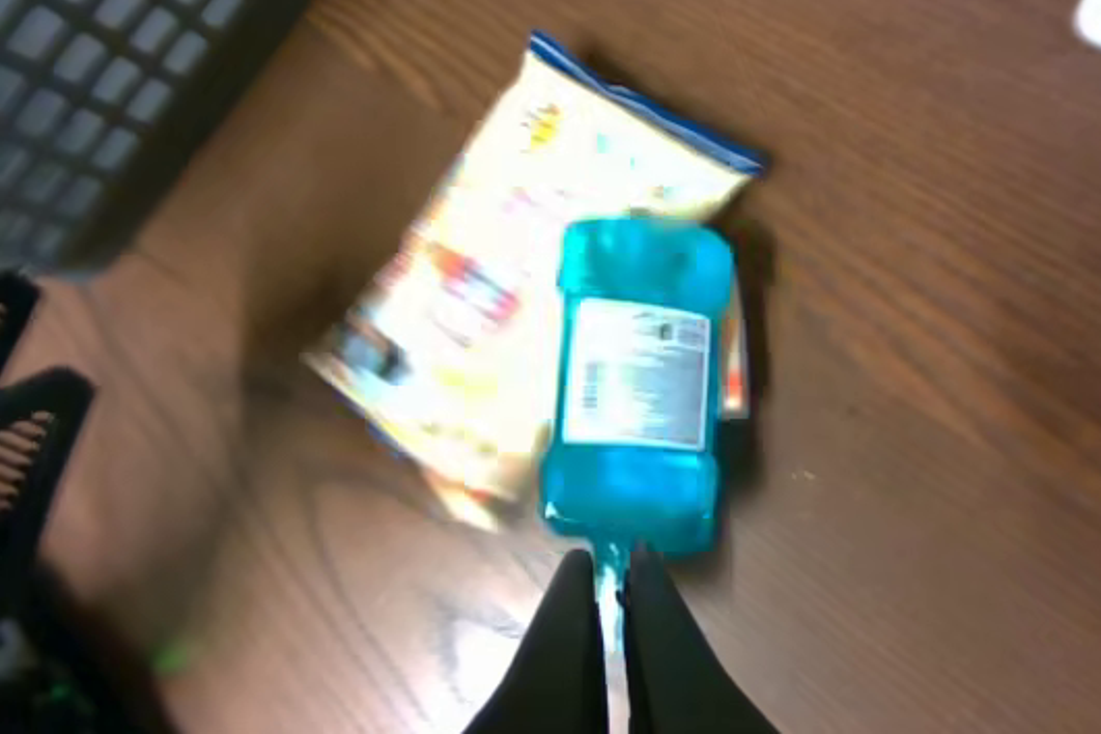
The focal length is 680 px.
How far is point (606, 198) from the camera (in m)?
0.326
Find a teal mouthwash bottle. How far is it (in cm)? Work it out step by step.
Pixel: (645, 266)
Edges: (559, 396), (716, 407)
Size in pixels = √((716 - 559)² + (407 - 396)²) = 157 px
Actual size ≈ 6.5 cm
Distance from the camera = focal length · actual size / size in pixels = 680 · 6.5 / 157 = 28.2 cm
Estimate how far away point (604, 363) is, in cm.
27.6
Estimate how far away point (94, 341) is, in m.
0.447
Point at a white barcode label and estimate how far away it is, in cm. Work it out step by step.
Pixel: (635, 374)
Edges: (566, 369), (709, 377)
Size in pixels = √((709 - 566)² + (377 - 369)²) = 143 px
Actual size ≈ 5.9 cm
Distance from the camera = focal length · actual size / size in pixels = 680 · 5.9 / 143 = 28.1 cm
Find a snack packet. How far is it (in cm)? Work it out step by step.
Pixel: (438, 357)
Edges: (398, 444), (648, 100)
Size in pixels = √((648 - 398)² + (444 - 100)²) = 425 px
Actual size ≈ 21.0 cm
Distance from the camera = focal length · actual size / size in pixels = 680 · 21.0 / 425 = 33.6 cm
